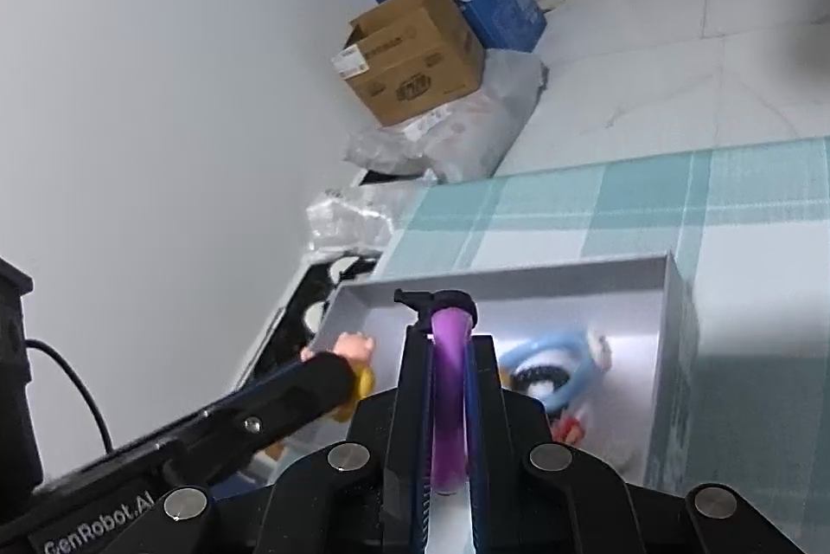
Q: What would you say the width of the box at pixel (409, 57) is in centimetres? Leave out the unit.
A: 28.4
